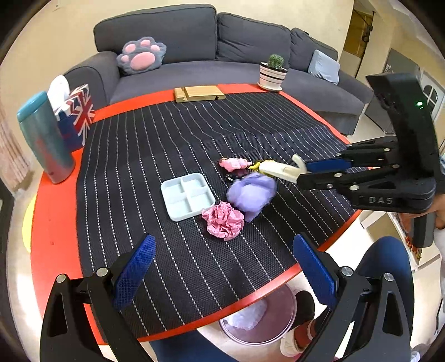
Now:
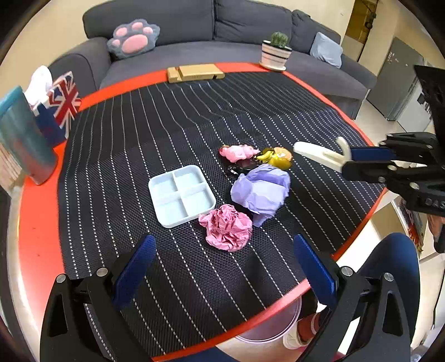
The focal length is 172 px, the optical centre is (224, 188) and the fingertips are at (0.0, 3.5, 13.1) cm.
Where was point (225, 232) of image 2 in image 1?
[222, 221]
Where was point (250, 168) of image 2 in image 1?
[244, 176]
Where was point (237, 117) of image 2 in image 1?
[235, 134]
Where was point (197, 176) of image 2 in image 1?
[201, 181]
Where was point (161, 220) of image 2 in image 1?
[170, 215]
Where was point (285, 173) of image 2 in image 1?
[271, 179]
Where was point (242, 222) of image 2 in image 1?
[236, 214]
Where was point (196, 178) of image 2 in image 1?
[199, 183]
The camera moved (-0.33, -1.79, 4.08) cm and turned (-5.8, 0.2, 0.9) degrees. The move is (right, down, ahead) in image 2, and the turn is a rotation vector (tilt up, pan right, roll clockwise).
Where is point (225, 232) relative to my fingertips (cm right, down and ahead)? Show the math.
In image 1: (222, 221)
Lens distortion: small
Without the rotation = (222, 221) rotated by (5.8, -0.2, -0.9) degrees = (222, 203)
Disparity in y = 203 − 232 = -29 px
Pixels from centre = 203 − 188 = 15 px
Depth = (focal length × move down − pixels from centre × move ahead) / disparity = (172 × (-1.79) − 15 × 4.08) / (-29) = (-307.88 − 61.2) / (-29) = -369.08 / (-29) = 12.7 cm
Right of the camera = (x − centre x) × depth / focal length = (225 − 224) × 12.7 / 172 = 0.1 cm
Down from the camera = (y − centre y) × depth / focal length = (232 − 188) × 12.7 / 172 = 3.2 cm
Offset = (right, down, depth) − fingertips = (0.1, 3.2, 12.7) − (0.0, 3.5, 13.1) = (0.1, -0.3, -0.4) cm
Between the fingers? yes
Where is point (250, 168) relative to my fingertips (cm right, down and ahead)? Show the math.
In image 1: (244, 176)
Lens distortion: small
Without the rotation = (244, 176) rotated by (5.8, -0.2, -0.9) degrees = (243, 158)
Disparity in y = 158 − 168 = -10 px
Pixels from centre = 158 − 188 = -30 px
Depth = (focal length × move down − pixels from centre × move ahead) / disparity = (172 × (-1.79) − (-30) × 4.08) / (-10) = (-307.88 − (-122.4)) / (-10) = -185.48 / (-10) = 18.5 cm
Right of the camera = (x − centre x) × depth / focal length = (250 − 224) × 18.5 / 172 = 2.8 cm
Down from the camera = (y − centre y) × depth / focal length = (168 − 188) × 18.5 / 172 = -2.2 cm
Offset = (right, down, depth) − fingertips = (2.8, -2.2, 18.5) − (0.0, 3.5, 13.1) = (2.8, -5.7, 5.4) cm
Between the fingers? no
